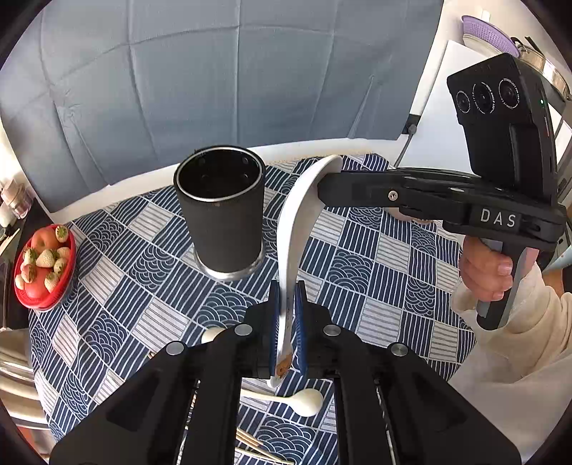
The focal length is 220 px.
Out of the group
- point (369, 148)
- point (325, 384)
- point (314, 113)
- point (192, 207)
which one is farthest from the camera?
point (369, 148)

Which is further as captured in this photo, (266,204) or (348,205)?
(266,204)

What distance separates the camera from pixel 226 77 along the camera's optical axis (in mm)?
348

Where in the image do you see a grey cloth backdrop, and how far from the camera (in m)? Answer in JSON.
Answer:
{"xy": [214, 72], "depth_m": 0.329}

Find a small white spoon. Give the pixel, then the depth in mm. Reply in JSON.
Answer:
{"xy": [296, 400], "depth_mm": 220}

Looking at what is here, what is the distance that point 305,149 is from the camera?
579 mm

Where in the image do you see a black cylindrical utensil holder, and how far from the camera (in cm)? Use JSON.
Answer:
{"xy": [222, 211], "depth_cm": 21.3}

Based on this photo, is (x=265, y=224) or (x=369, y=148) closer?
(x=265, y=224)

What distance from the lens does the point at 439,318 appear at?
315 mm

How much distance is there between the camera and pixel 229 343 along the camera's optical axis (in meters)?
0.071

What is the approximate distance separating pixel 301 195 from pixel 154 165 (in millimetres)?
482

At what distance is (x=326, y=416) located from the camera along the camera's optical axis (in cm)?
21.5

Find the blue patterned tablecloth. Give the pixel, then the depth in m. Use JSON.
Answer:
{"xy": [375, 258], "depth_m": 0.380}

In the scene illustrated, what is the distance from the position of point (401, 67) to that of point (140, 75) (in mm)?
666

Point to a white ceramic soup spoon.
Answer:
[296,229]

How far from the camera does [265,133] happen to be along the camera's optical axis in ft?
1.651

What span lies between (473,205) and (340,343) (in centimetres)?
7.8

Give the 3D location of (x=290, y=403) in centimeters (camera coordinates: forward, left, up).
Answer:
(21.8, -0.7, -21.6)

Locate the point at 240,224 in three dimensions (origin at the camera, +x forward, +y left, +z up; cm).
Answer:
(24.4, 5.0, 0.9)

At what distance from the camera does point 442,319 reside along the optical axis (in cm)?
31.3

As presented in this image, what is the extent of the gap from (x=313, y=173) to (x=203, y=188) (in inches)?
8.63

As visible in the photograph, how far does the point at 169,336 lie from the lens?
25.7 cm
